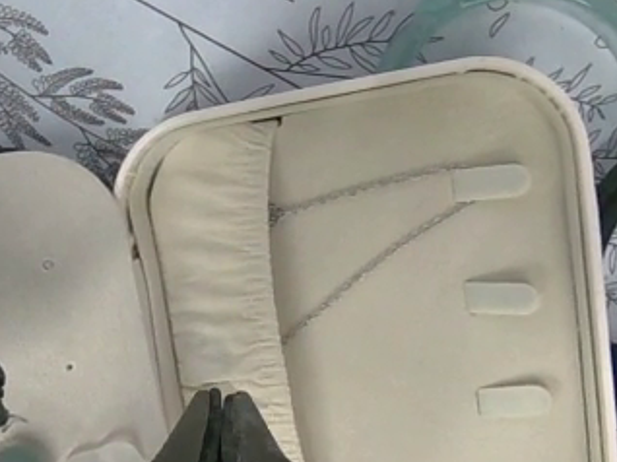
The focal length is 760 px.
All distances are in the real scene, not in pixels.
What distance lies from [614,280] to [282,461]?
0.448ft

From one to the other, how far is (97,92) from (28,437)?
0.095 meters

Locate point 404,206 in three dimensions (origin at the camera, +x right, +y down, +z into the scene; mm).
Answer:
(22, -5, 184)

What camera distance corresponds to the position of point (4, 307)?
0.168 meters

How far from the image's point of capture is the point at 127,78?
0.208 m

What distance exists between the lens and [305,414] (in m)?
0.191

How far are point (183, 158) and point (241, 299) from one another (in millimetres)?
38

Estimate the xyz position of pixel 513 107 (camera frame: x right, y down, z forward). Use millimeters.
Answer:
(44, -26, 174)

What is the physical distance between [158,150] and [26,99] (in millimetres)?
51

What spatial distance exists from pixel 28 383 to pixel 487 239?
11.2 cm

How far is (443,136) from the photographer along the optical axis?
0.179 m

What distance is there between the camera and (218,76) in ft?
0.680

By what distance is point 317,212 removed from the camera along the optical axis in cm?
18.6

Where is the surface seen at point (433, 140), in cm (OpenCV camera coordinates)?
(2.8, -2.0, 18.0)

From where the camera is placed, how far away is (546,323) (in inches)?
7.03

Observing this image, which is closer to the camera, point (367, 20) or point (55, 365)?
point (55, 365)

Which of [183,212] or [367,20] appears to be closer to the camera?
[183,212]

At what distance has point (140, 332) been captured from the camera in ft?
0.579

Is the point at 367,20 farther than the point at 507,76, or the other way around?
the point at 367,20

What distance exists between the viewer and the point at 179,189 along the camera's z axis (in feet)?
0.605

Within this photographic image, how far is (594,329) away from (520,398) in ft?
0.076
